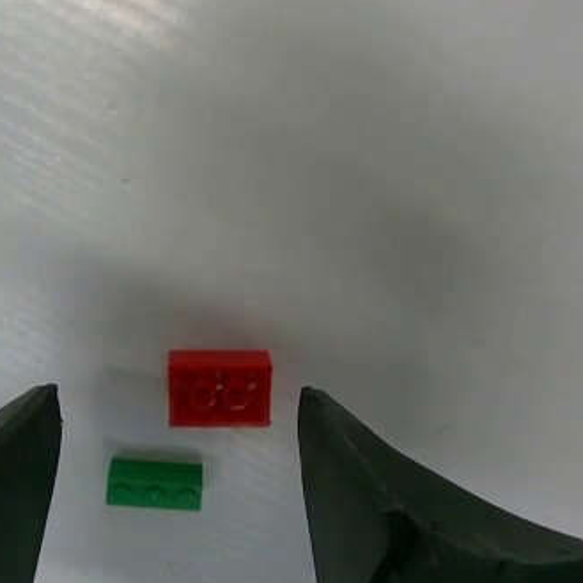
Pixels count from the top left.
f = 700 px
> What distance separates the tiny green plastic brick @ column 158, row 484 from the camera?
Approximately 17 cm
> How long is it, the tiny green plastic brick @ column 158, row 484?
Approximately 2 cm
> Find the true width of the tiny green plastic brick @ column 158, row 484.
Approximately 1 cm
